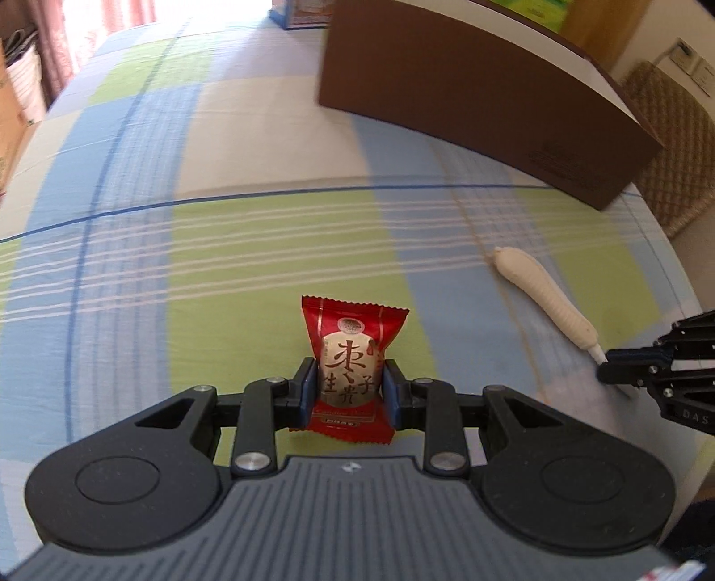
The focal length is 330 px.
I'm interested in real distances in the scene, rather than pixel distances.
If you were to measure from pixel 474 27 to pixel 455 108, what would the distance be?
0.269ft

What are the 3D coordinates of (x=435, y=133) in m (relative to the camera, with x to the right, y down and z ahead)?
(0.081, -0.143, 0.285)

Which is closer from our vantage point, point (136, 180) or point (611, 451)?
point (611, 451)

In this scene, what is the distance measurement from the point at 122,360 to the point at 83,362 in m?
0.030

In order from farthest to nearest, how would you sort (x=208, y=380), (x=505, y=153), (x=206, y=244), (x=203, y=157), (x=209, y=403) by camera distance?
(x=505, y=153)
(x=203, y=157)
(x=206, y=244)
(x=208, y=380)
(x=209, y=403)

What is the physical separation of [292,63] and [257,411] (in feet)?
1.235

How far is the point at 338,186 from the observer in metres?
0.238

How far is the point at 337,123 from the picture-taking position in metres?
0.273

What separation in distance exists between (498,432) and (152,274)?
199mm

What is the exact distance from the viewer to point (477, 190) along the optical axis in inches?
10.47

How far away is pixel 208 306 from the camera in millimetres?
180

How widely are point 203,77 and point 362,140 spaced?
197 millimetres

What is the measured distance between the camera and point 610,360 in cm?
19.0

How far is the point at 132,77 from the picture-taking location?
10.82 inches

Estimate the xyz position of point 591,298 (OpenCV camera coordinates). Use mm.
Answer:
(210, 12, 235)

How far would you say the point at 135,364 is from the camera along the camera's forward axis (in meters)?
0.154

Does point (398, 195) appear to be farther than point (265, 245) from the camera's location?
Yes

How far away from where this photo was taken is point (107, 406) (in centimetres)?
13.9

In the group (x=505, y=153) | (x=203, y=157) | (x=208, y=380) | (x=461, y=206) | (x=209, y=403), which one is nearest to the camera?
(x=209, y=403)

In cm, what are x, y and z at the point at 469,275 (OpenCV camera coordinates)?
(8.2, -0.6, 22.1)

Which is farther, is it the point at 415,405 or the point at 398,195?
the point at 398,195

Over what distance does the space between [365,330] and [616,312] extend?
253 mm

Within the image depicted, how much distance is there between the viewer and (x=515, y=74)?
206mm
